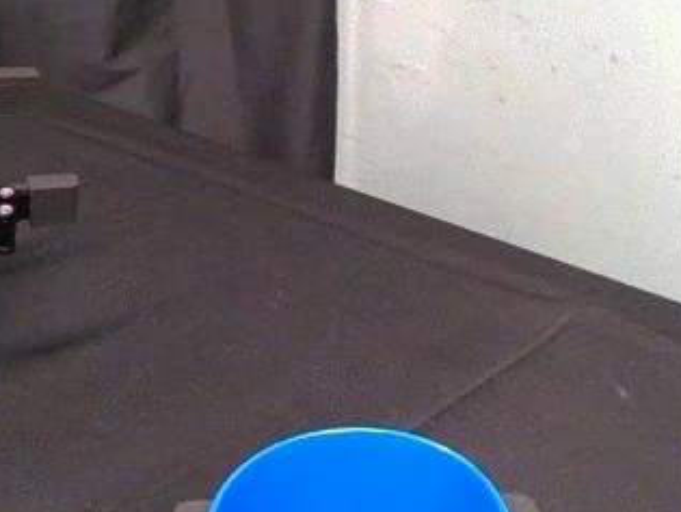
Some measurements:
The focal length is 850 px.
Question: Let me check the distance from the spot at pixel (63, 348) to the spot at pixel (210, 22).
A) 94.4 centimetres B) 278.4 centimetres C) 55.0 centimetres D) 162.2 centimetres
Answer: C) 55.0 centimetres

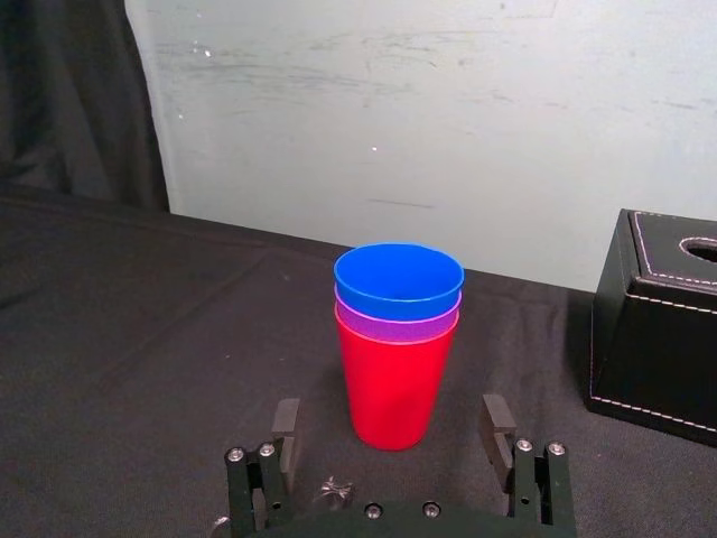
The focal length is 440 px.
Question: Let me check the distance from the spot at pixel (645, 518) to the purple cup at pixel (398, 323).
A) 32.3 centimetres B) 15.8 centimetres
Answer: B) 15.8 centimetres

